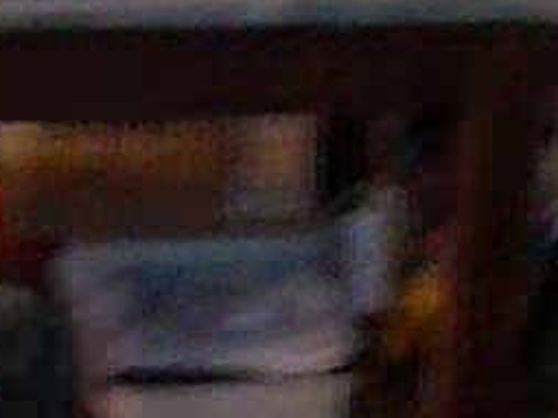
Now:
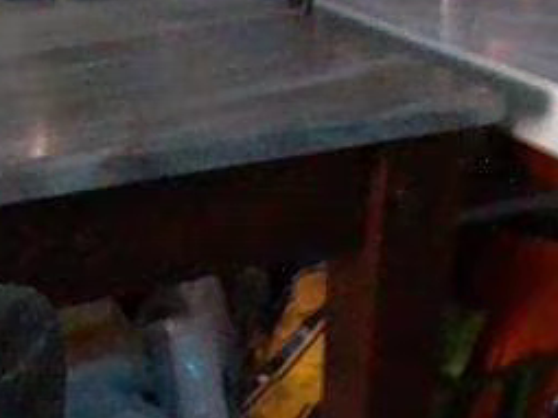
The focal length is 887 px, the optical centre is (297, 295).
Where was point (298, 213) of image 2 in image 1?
[420, 72]
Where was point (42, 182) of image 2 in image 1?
[242, 13]
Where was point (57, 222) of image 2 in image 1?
[250, 46]
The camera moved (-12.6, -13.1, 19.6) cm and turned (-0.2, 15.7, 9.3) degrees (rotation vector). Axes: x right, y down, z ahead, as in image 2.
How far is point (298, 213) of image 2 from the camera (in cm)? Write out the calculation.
Same point in image 1: (420, 72)
Lens distortion: small
With the camera's turn undone = (420, 72) rotated by (0.2, -15.7, -9.3) degrees = (138, 70)
Disparity in x = 138 - 298 = -160 px
Pixels from centre = 138 - 297 = -159 px
Depth = (focal length * move right - pixels from centre * move ahead) / disparity = (887 * (-12.6) - (-159) * 19.6) / (-160) = (-11176.2 - (-3116.4)) / (-160) = -8059.8 / (-160) = 50.4 cm
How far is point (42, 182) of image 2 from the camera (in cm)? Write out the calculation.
Same point in image 1: (242, 13)
Lens distortion: small
With the camera's turn undone = (242, 13) rotated by (0.2, -15.7, -9.3) degrees = (-62, 25)
Disparity in y = 25 - 182 = -157 px
Pixels from centre = 25 - 295 = -270 px
Depth = (focal length * move down - pixels from centre * move ahead) / disparity = (887 * (-13.1) - (-270) * 19.6) / (-157) = (-11619.7 - (-5292)) / (-157) = -6327.7 / (-157) = 40.3 cm
